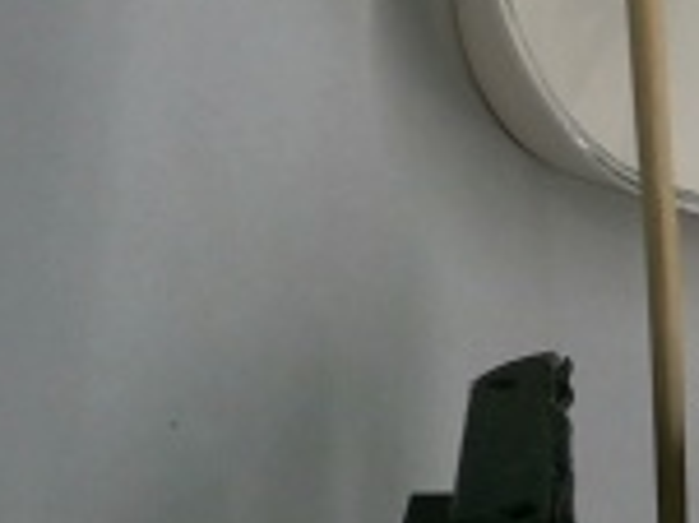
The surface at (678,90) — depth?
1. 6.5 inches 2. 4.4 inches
1. 6.5 inches
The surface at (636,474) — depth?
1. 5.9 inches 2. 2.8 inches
1. 5.9 inches
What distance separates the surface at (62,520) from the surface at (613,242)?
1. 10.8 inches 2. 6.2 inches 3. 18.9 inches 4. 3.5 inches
4. 3.5 inches
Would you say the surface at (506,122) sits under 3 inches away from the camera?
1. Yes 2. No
2. No
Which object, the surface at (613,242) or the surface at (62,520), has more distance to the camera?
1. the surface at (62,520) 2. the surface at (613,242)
2. the surface at (613,242)
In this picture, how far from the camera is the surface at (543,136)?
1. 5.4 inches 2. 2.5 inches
1. 5.4 inches
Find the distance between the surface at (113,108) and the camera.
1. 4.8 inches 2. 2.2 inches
1. 4.8 inches
